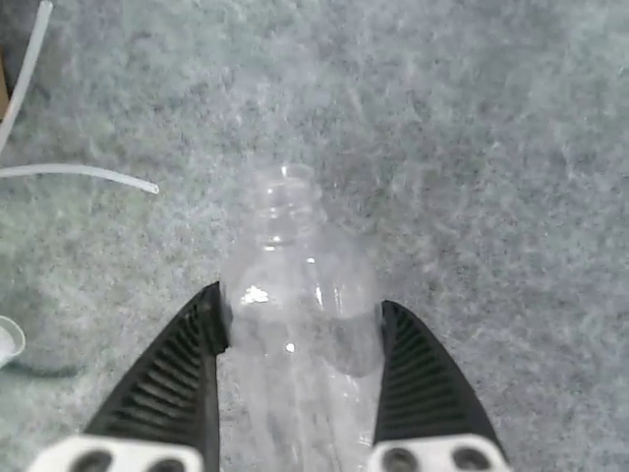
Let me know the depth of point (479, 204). ~174mm.
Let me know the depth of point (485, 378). ~182mm.
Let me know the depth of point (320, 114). ~171mm.
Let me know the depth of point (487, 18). ~166mm.
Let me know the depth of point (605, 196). ~173mm.
